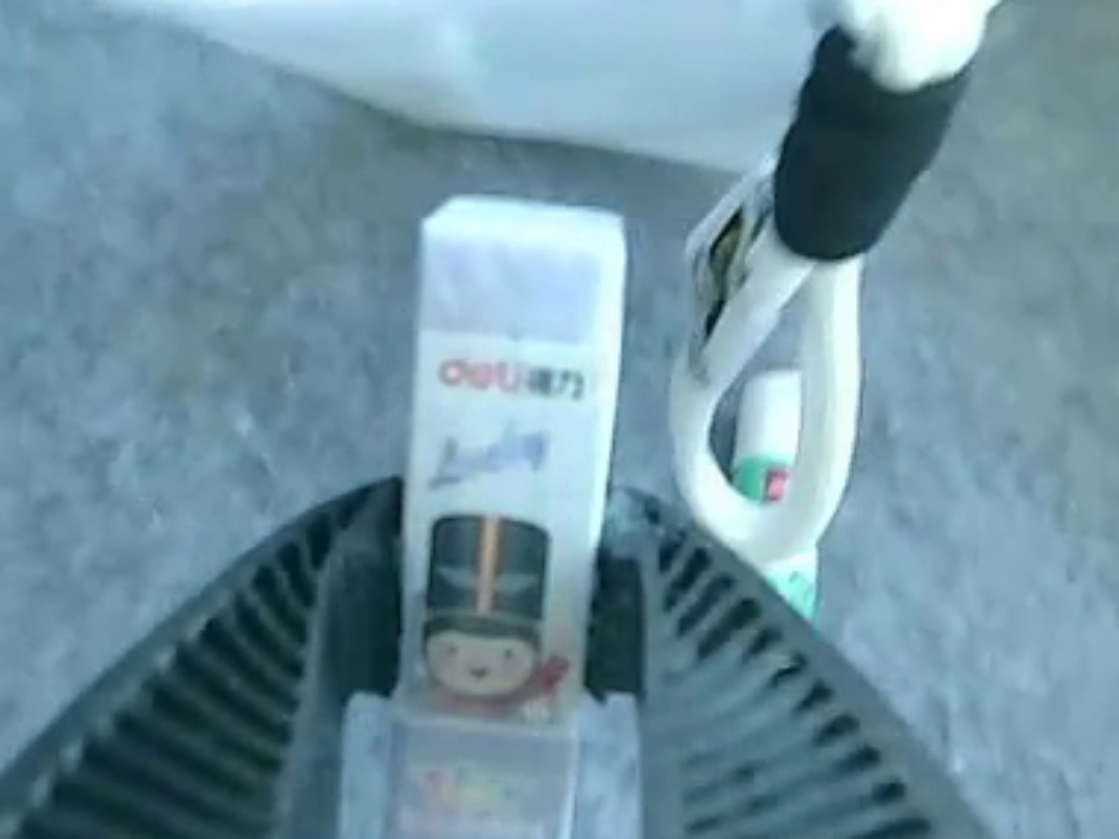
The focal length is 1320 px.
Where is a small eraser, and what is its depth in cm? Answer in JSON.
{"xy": [519, 278], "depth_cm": 11.4}
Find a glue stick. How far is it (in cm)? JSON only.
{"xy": [770, 398], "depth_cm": 29.5}
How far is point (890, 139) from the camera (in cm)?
15.2
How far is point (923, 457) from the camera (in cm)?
30.8
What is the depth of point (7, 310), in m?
0.297
